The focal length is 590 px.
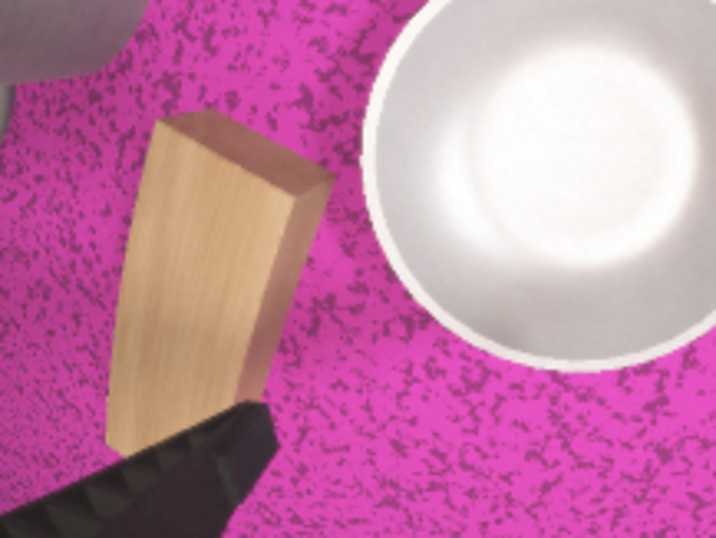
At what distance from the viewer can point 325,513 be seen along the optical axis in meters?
0.210

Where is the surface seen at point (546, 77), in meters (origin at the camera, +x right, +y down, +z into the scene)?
(0.044, -0.046, 0.129)

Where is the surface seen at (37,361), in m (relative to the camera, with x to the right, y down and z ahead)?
(-0.146, 0.044, 0.240)

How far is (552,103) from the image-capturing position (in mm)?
131

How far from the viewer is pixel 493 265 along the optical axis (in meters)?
0.145

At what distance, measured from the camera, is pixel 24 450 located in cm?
27.4

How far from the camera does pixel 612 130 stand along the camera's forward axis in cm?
12.8

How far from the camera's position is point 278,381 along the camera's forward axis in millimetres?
193

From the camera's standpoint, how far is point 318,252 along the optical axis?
17.1 cm

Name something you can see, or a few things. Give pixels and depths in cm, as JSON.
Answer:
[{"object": "block", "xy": [206, 272], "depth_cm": 15.1}, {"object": "bowl", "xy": [579, 156], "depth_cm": 13.3}]

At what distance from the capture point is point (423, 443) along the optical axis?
183 mm
